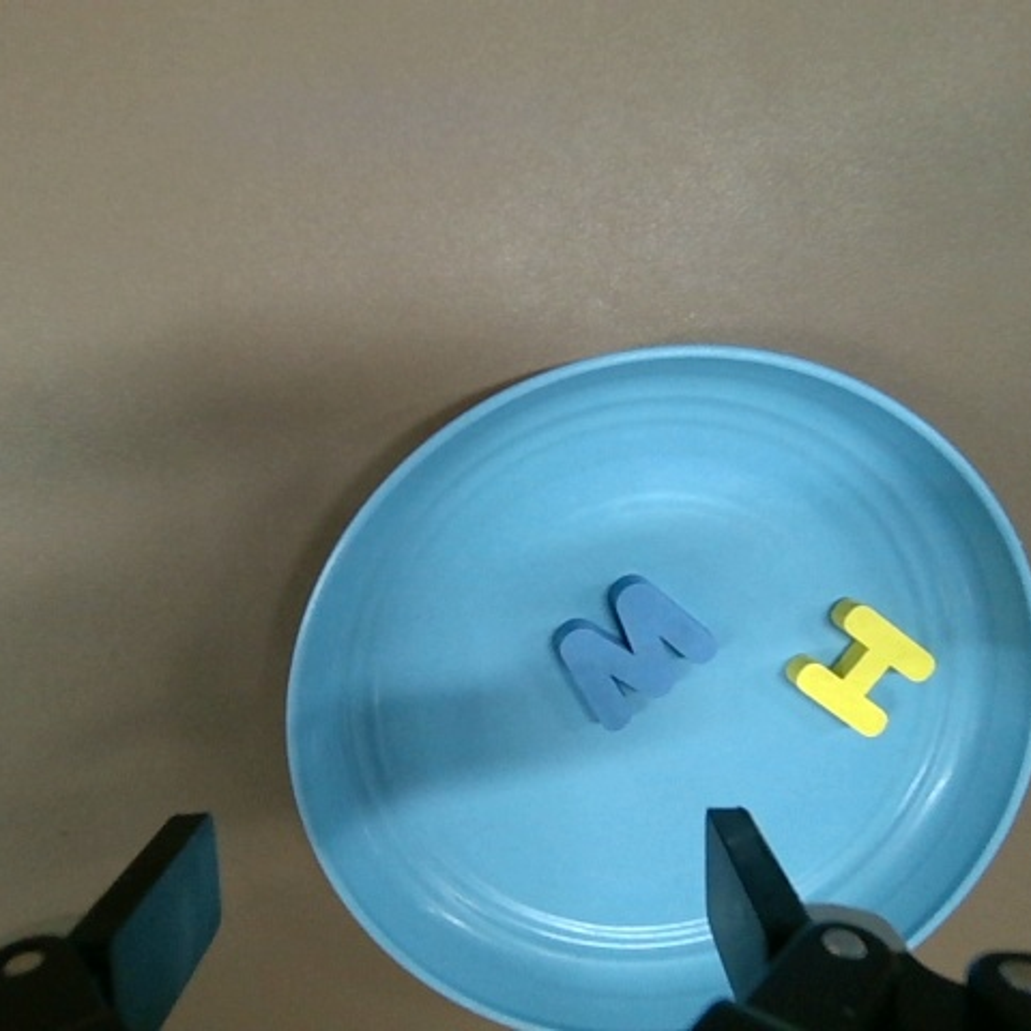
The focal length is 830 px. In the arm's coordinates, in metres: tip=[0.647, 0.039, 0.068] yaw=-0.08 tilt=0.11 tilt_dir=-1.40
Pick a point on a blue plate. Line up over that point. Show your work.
Blue plate: at (310, 690)
Spot straight below the gripper: (469, 681)
Offset right in the picture ~ -0.040 m
Offset up in the picture ~ 0.007 m
Picture right, in the arm's axes = (cos(yaw), sin(yaw)) = (cos(-0.08), sin(-0.08)) = (0.997, -0.080)
Picture up, in the arm's axes = (-sin(yaw), cos(yaw)) = (0.080, 0.997)
Move = offset right * picture right + offset up * picture up = -0.040 * (0.997, -0.080) + 0.007 * (0.080, 0.997) = (-0.039, 0.010) m
New position = tip + move = (0.647, 0.039) + (-0.039, 0.010) = (0.608, 0.049) m
Length of the move = sqrt((-0.039)**2 + 0.010**2) = 0.040 m
Lined up before moving (within 0.02 m)? 0.040 >= 0.02, so no
